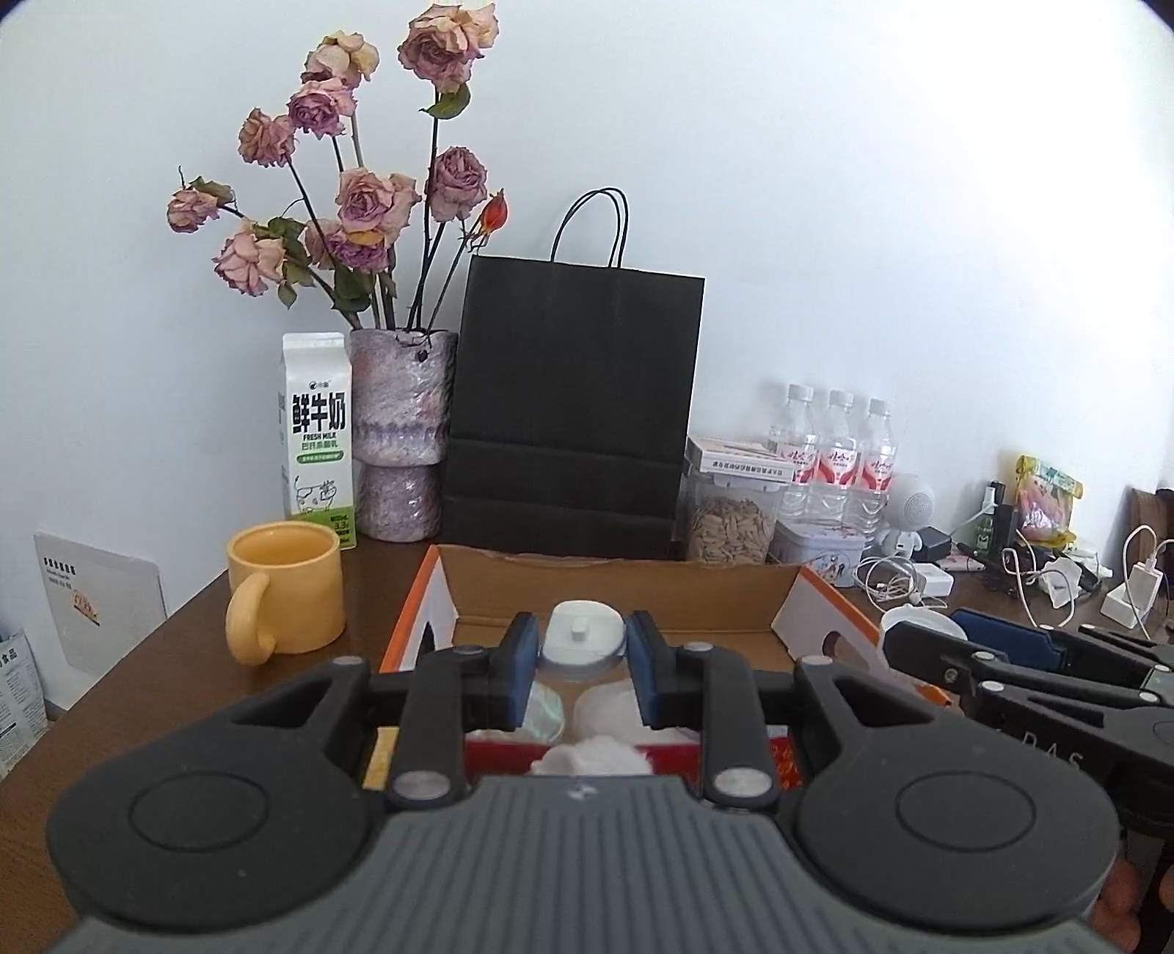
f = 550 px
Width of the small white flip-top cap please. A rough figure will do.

roughly 19 millimetres

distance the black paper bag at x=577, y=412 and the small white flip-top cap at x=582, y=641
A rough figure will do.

roughly 463 millimetres

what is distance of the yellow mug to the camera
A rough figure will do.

roughly 351 millimetres

